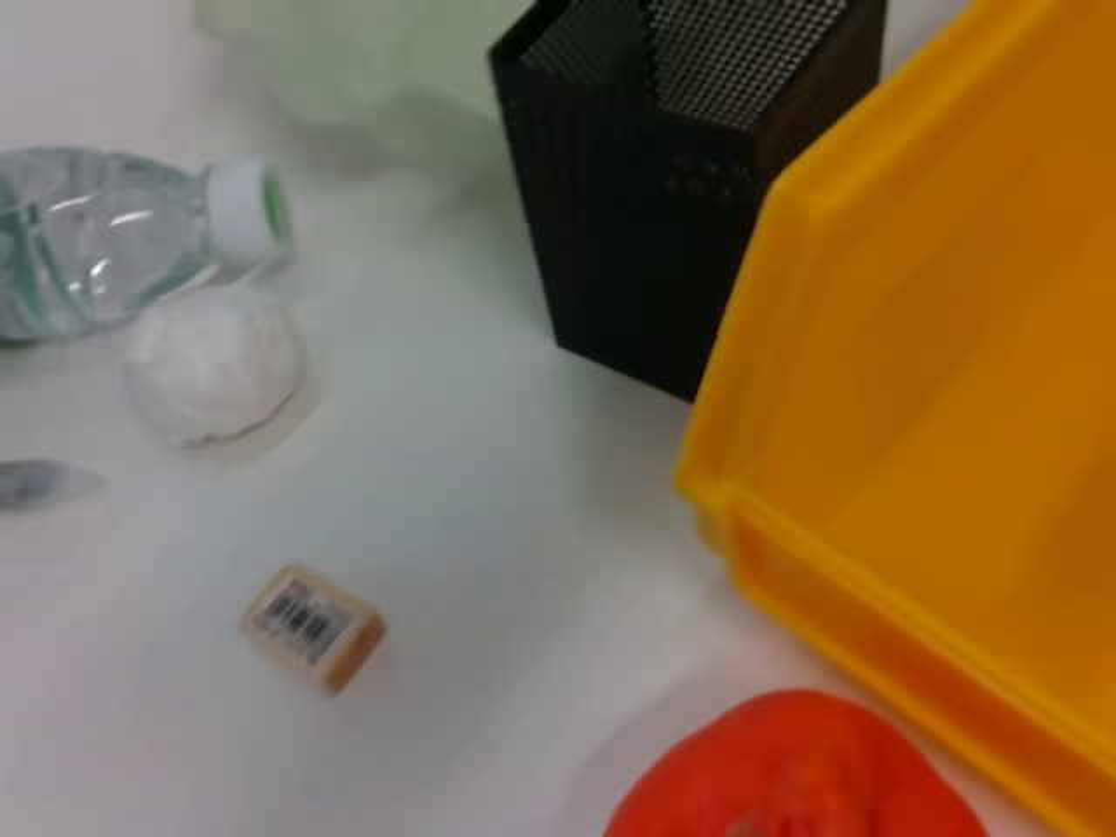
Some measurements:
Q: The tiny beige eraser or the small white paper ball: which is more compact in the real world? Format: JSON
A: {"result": "tiny beige eraser"}
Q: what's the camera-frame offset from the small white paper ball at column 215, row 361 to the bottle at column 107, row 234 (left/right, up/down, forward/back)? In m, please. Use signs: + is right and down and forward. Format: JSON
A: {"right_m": -0.045, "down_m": -0.042, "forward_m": 0.033}
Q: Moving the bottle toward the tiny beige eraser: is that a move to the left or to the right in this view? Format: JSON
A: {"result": "right"}
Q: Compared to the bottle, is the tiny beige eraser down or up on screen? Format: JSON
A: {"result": "down"}
